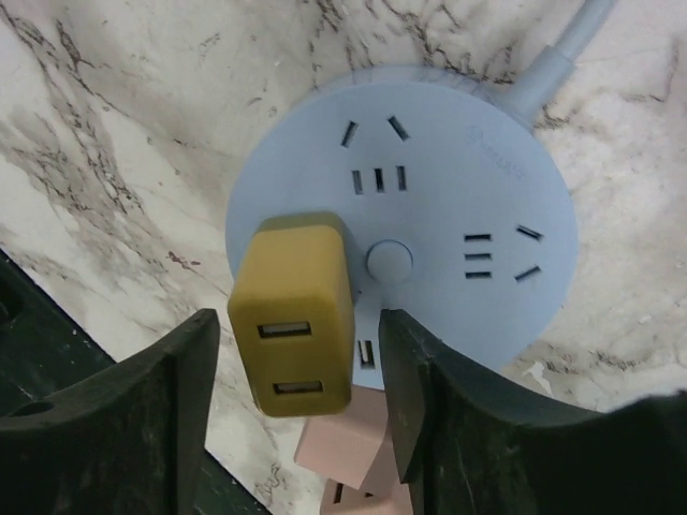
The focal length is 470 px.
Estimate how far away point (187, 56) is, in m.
0.155
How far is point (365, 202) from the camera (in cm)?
13.7
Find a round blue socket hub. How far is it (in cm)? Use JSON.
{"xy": [396, 152], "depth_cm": 12.8}
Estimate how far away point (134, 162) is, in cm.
17.8
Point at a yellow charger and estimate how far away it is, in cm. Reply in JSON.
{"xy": [291, 303], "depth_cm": 10.4}
